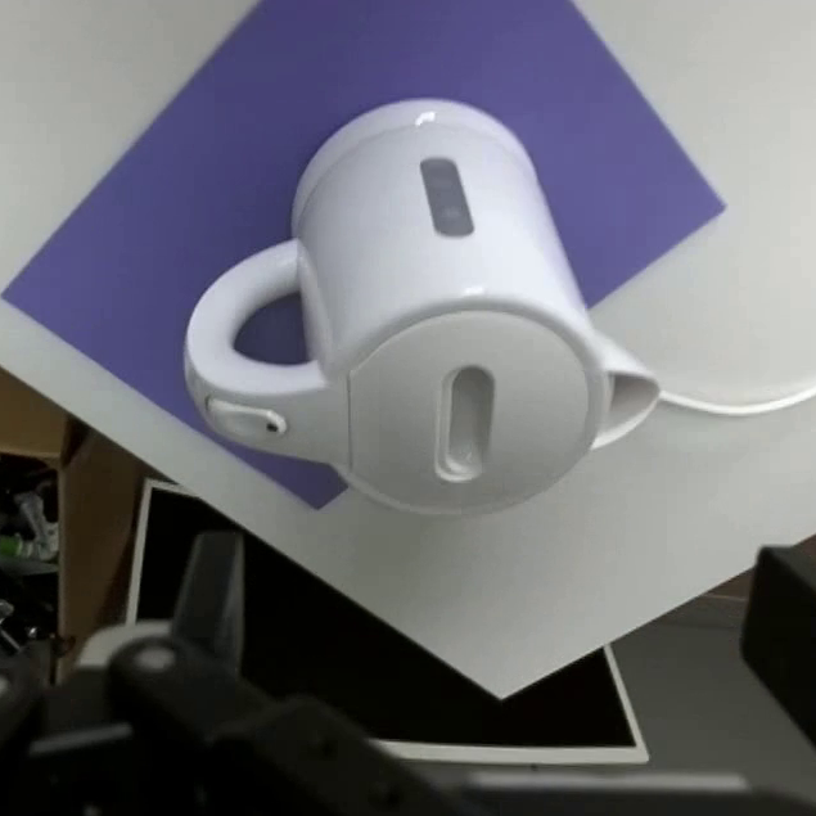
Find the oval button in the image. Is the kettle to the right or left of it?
right
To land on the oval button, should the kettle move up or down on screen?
down
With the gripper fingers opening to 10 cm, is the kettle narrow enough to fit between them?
nope
